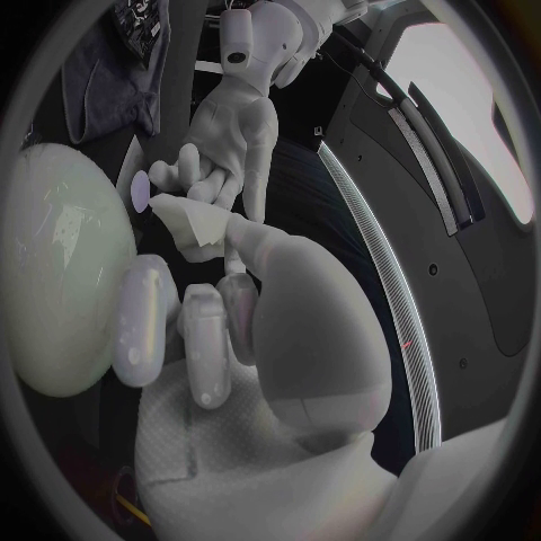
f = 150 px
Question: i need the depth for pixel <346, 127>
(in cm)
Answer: 163 centimetres

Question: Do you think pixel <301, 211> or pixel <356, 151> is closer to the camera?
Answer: Pixel <301, 211>

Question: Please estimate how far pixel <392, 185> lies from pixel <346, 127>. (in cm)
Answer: 112 centimetres

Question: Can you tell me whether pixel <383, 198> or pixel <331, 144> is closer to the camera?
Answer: Pixel <383, 198>

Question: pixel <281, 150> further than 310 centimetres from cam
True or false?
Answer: False

